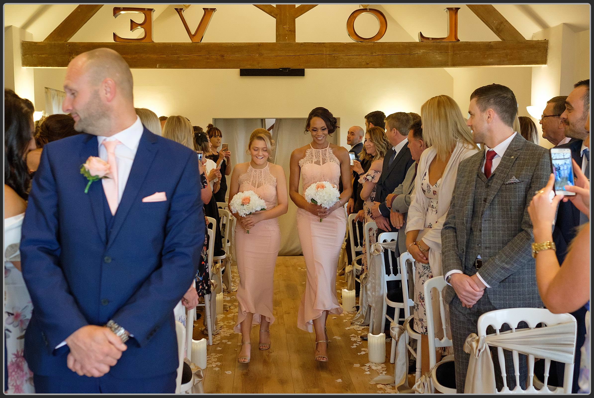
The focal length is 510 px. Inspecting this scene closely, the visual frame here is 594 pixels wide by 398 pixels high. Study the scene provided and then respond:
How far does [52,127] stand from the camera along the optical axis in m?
2.72

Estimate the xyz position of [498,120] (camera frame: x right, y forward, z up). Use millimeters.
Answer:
(974, 2490, 379)

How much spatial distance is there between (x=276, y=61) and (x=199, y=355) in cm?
463

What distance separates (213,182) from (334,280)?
6.48ft

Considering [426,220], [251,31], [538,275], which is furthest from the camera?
[251,31]

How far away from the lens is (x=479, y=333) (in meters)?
1.98

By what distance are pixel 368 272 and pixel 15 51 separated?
18.0ft

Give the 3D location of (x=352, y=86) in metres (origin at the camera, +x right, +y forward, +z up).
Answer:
(1.00, 9.35, 2.05)

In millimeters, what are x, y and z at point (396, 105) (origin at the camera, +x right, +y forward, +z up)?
(1818, 9430, 1713)

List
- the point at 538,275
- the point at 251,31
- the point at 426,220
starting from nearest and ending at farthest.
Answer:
1. the point at 538,275
2. the point at 426,220
3. the point at 251,31

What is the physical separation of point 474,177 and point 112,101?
5.60 feet

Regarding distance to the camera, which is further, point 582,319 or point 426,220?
point 426,220

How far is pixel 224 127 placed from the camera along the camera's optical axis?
9.55 metres

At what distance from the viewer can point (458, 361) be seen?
8.05 ft

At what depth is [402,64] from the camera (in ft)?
23.6

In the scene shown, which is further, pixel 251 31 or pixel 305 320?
pixel 251 31

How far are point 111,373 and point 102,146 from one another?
30.6 inches

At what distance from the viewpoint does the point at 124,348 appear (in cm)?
165

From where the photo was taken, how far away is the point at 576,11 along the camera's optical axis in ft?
19.9

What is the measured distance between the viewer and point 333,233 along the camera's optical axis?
4414 millimetres

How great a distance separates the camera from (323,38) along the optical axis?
9.39 meters

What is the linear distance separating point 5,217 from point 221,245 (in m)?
3.87

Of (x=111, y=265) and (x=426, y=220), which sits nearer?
(x=111, y=265)
